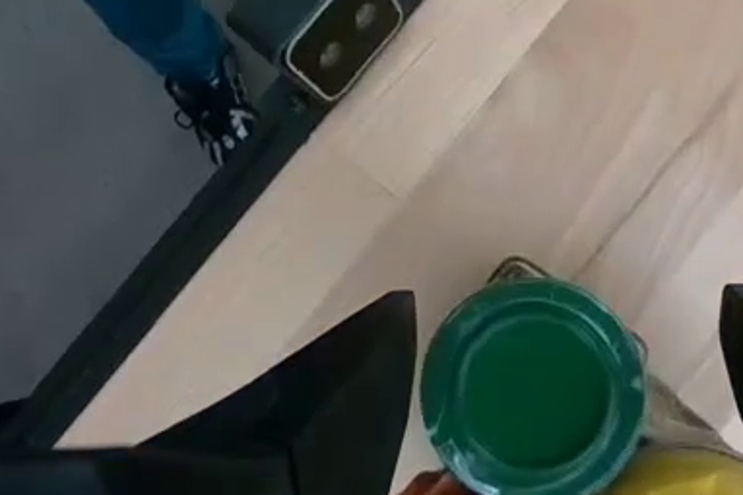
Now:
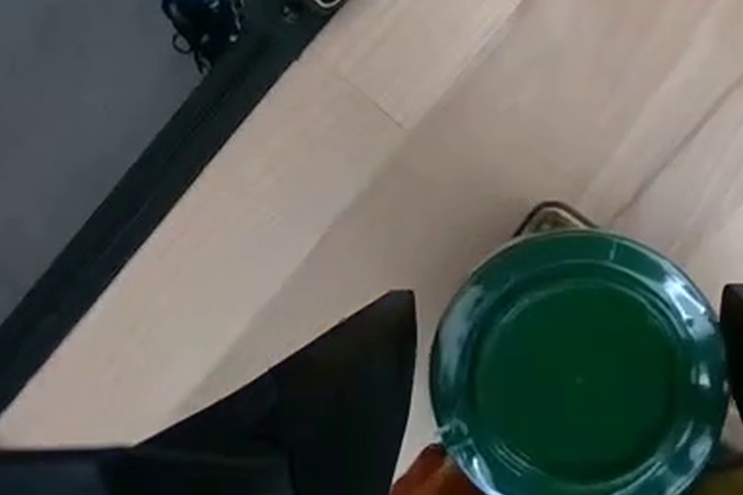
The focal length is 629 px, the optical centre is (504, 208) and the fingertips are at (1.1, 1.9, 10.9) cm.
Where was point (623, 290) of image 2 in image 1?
[564, 321]
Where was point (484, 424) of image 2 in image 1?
[462, 426]
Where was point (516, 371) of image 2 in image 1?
[486, 384]
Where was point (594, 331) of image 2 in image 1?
[543, 352]
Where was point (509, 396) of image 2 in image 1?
[481, 403]
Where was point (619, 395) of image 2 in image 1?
[565, 400]
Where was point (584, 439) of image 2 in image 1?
[540, 435]
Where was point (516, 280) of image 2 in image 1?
[484, 314]
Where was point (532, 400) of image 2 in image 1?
[499, 406]
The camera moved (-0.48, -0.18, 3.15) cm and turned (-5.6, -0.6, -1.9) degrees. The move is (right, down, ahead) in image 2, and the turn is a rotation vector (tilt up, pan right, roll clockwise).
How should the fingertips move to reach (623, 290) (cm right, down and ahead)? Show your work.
Same point in image 1: (564, 321)
Lens distortion: small
Without the rotation = (564, 321) rotated by (5.6, 0.6, 1.9) degrees = (567, 261)
Shift in x = 567 - 623 = -56 px
Pixels from centre = 567 - 504 = 63 px
Depth = (focal length * move right - pixels from centre * move ahead) / shift = (629 * (-0.48) - 63 * 3.15) / (-56) = (-301.92 - 198.45) / (-56) = -500.37 / (-56) = 8.9 cm
Right of the camera = (x - centre x) * depth / focal length = (623 - 504) * 8.9 / 629 = 1.7 cm
Down from the camera = (y - centre y) * depth / focal length = (290 - 208) * 8.9 / 629 = 1.2 cm
From the fingertips = (right, down, depth) - fingertips = (1.7, 1.2, 8.9) - (1.1, 1.9, 10.9) = (0.6, -0.7, -2.0) cm
Between the fingers? maybe
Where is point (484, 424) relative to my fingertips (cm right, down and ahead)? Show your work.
Same point in image 1: (462, 426)
Lens distortion: small
Without the rotation = (462, 426) rotated by (5.6, 0.6, 1.9) degrees = (464, 358)
Shift in y = 358 - 424 = -66 px
Pixels from centre = 358 - 208 = 150 px
Depth = (focal length * move down - pixels from centre * move ahead) / shift = (629 * (-0.18) - 150 * 3.15) / (-66) = (-113.22 - 472.5) / (-66) = -585.72 / (-66) = 8.9 cm
Right of the camera = (x - centre x) * depth / focal length = (484 - 504) * 8.9 / 629 = -0.3 cm
Down from the camera = (y - centre y) * depth / focal length = (424 - 208) * 8.9 / 629 = 3.1 cm
From the fingertips = (right, down, depth) - fingertips = (-0.3, 3.1, 8.9) - (1.1, 1.9, 10.9) = (-1.4, 1.2, -2.0) cm
Between the fingers? yes
